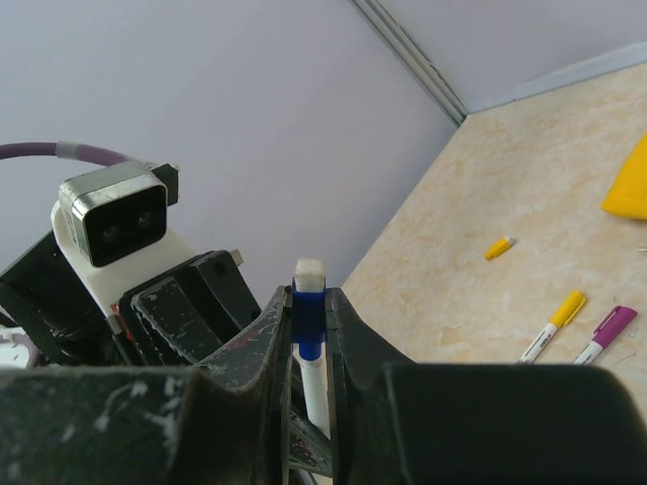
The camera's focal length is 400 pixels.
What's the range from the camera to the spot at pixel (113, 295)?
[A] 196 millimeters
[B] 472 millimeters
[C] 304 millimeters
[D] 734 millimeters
A
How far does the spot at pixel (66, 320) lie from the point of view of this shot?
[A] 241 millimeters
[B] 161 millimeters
A
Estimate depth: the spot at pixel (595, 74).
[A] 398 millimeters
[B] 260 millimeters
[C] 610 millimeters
C
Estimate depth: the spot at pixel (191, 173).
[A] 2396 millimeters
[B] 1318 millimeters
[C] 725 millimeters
C
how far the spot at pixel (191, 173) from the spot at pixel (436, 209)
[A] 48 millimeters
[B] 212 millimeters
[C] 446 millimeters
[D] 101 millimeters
C
